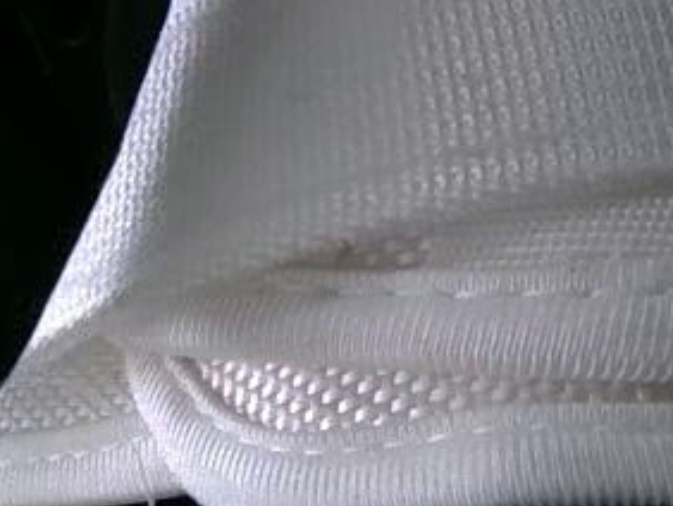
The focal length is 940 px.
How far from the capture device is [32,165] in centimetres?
6.5

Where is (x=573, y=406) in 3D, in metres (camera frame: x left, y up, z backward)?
(-0.015, -0.010, -0.060)

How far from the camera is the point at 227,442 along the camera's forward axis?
6.8 centimetres

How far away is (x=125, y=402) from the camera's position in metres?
0.078

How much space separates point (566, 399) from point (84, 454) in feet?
0.131

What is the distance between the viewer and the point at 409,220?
2.52 inches

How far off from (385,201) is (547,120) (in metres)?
0.012

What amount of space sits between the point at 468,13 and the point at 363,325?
24mm

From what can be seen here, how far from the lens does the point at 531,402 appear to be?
2.39 inches

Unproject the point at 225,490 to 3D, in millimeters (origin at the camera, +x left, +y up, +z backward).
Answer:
(7, -16, -68)

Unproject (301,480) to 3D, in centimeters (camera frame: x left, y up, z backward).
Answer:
(0.2, -1.5, -6.4)

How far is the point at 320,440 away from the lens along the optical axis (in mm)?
64

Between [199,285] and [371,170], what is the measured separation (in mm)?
15

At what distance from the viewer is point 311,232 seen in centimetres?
6.6

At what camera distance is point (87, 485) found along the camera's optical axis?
0.079 m

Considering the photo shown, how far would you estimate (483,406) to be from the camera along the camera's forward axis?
6.2 cm
